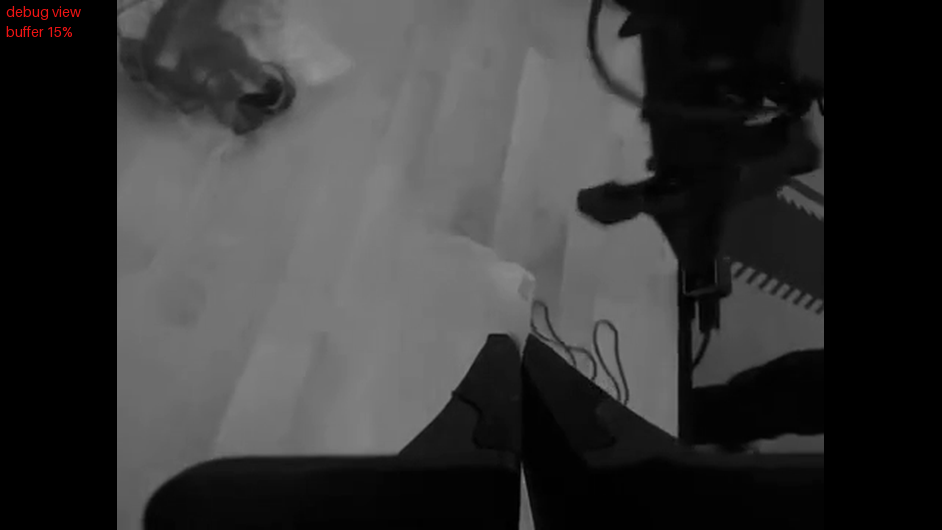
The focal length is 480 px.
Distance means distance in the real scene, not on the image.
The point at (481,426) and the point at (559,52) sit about 0.638 m from each other.
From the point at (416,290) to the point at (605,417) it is 0.364 m.
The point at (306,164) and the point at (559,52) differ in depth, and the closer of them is the point at (306,164).
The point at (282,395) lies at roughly 0.351 m from the camera.
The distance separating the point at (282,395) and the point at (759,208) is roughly 2.077 m.
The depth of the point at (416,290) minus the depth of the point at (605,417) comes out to 0.357 m.
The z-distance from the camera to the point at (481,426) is 0.064 m.
